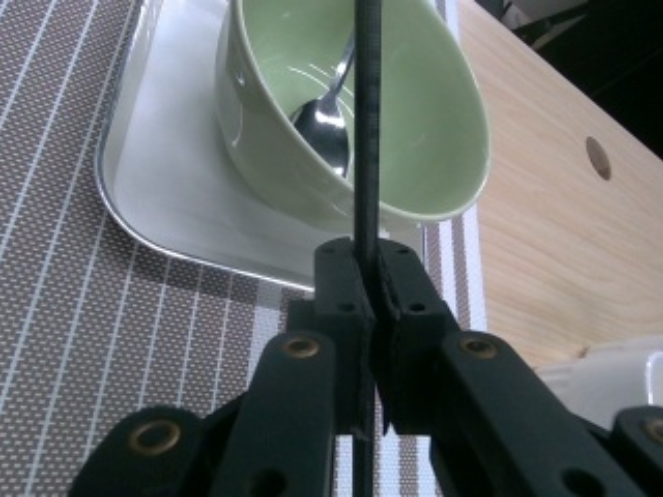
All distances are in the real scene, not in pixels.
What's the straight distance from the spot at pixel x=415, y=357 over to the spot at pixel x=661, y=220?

roughly 0.579 m

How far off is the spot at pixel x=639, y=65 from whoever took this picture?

roughly 1.349 m

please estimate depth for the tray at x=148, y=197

roughly 0.166 m

